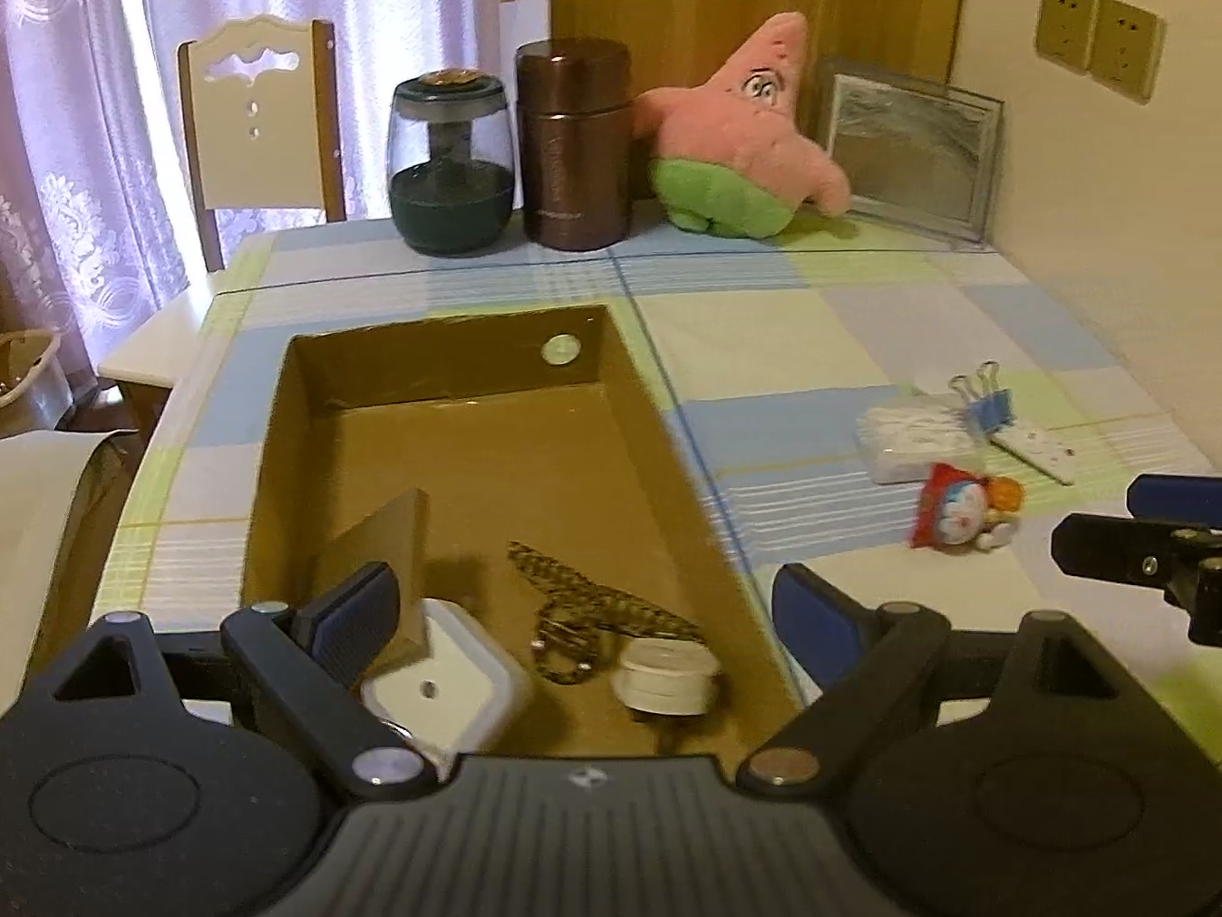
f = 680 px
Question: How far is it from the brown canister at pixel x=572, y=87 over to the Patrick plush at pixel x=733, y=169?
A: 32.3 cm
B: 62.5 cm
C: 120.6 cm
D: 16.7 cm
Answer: D: 16.7 cm

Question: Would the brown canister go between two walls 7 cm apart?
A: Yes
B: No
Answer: B: No

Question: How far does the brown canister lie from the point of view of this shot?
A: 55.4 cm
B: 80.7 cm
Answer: A: 55.4 cm

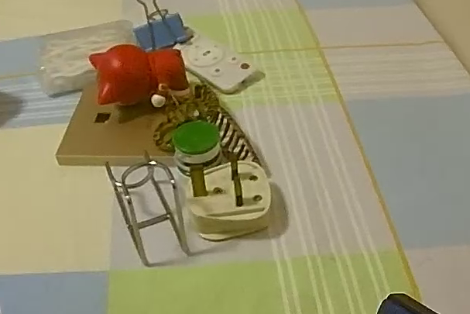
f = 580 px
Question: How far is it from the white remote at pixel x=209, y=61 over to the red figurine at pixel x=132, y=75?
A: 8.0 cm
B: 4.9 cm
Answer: A: 8.0 cm

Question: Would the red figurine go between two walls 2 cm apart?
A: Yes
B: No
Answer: B: No

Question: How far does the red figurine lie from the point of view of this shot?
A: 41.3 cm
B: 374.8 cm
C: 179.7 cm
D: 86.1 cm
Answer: A: 41.3 cm

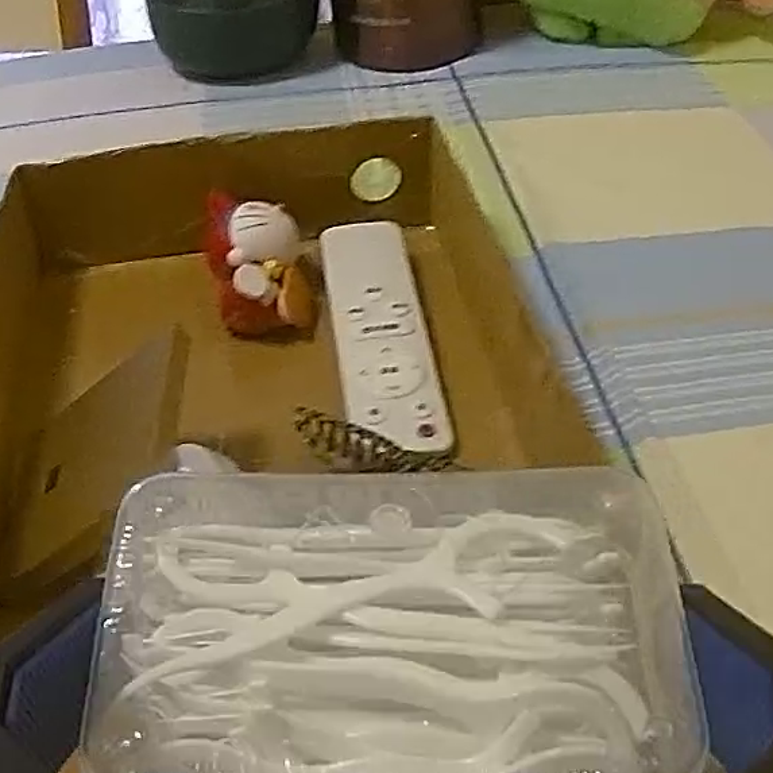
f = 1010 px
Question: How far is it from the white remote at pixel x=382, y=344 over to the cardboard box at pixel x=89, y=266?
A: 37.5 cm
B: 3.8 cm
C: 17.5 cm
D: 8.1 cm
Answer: C: 17.5 cm

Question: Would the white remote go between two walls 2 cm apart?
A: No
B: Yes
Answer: A: No

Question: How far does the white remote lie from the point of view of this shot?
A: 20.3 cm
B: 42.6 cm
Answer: B: 42.6 cm

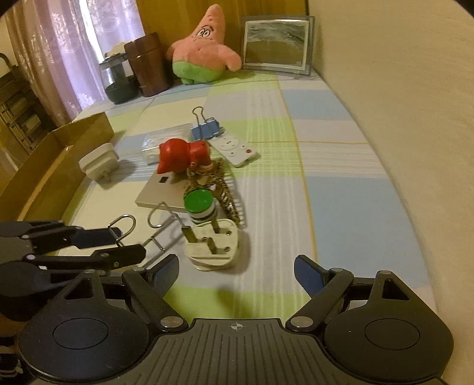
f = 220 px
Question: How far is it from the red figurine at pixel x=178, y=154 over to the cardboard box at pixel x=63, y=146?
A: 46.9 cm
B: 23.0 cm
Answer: A: 46.9 cm

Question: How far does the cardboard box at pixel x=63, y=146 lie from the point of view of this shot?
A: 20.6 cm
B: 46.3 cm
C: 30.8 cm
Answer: B: 46.3 cm

